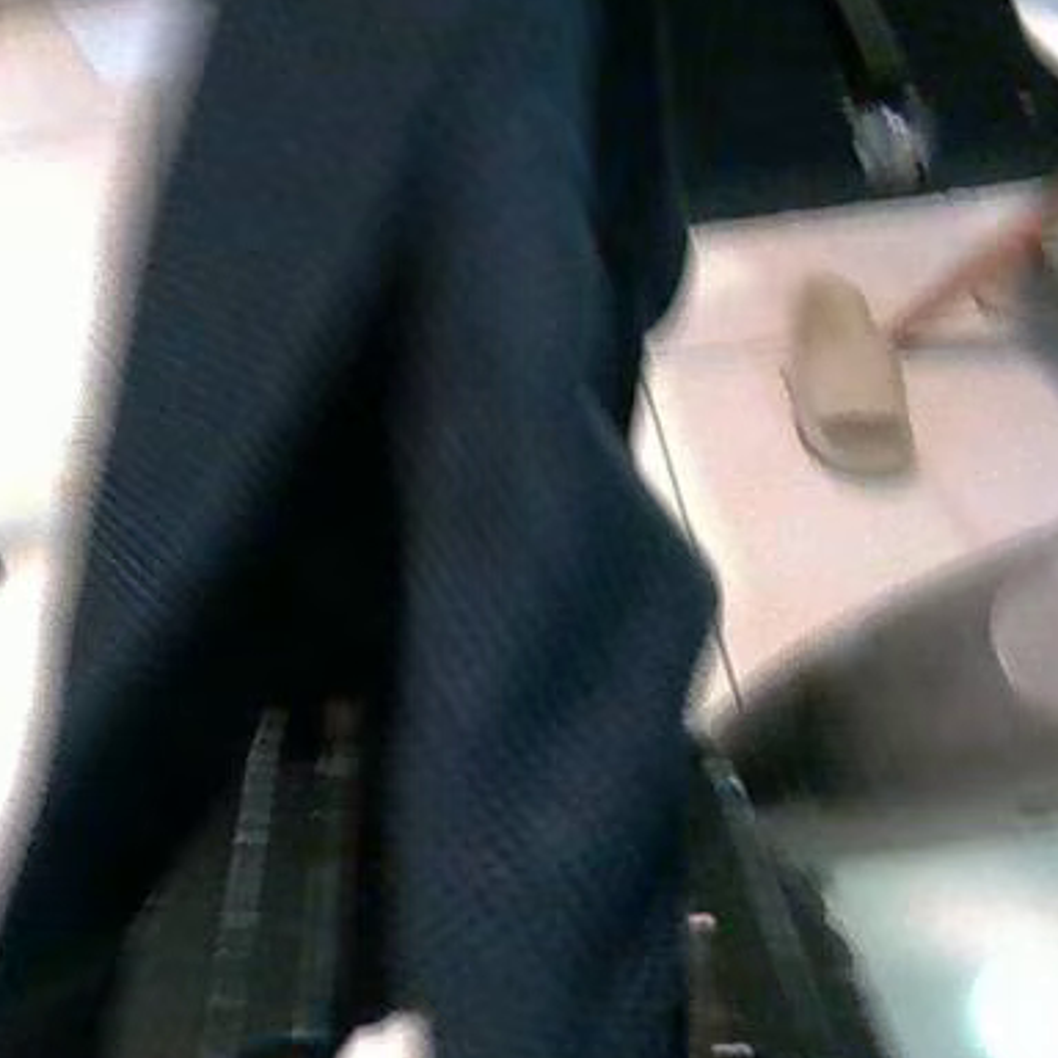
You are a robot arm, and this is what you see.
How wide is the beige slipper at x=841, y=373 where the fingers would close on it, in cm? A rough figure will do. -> 10 cm
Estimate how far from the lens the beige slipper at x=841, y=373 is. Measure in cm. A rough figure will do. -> 109 cm
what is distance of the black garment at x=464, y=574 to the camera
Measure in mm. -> 73 mm
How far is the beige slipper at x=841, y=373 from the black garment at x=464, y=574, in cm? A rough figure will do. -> 111 cm
